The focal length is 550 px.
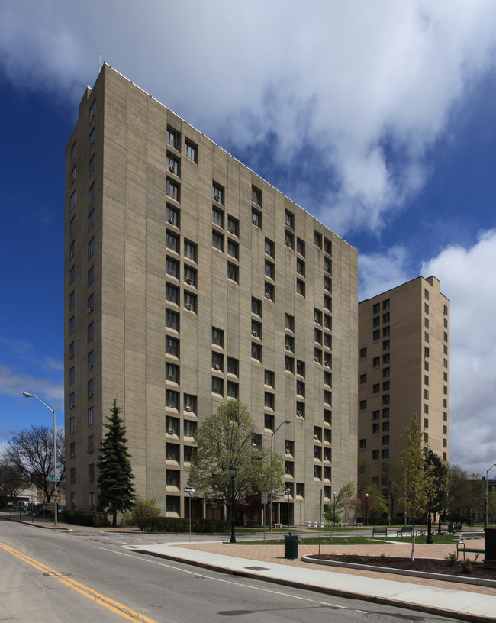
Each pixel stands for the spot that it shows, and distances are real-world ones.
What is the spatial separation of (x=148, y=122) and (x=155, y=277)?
1581 cm

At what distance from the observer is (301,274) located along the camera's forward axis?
249 feet

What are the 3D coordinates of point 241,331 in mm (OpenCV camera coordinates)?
(-737, 2299, 62812)

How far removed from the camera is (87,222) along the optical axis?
5459cm

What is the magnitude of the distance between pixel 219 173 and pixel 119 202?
15.9 meters

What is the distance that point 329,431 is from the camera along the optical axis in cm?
7700

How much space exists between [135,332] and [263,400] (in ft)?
66.8

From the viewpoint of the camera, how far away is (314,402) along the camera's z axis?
73875 millimetres

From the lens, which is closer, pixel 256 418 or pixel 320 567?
pixel 320 567

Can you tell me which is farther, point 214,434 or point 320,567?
point 214,434

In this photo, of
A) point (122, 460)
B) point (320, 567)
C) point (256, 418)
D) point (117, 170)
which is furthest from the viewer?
point (256, 418)

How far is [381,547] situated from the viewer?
30.0 meters

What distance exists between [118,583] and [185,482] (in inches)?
1551

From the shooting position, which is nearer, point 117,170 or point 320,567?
point 320,567

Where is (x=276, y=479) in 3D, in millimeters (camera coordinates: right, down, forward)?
(2298, 13515, 44375)

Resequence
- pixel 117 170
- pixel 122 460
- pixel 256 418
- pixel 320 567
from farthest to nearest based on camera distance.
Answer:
pixel 256 418 > pixel 117 170 > pixel 122 460 > pixel 320 567

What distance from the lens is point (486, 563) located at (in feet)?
60.8

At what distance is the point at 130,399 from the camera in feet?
160

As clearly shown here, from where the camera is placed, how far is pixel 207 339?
5775 cm

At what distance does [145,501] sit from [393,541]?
786 inches

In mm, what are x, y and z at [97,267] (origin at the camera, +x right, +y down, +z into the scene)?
(-13776, -4011, 50500)

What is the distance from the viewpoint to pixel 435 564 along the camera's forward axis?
19.1m

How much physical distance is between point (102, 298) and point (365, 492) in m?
51.1
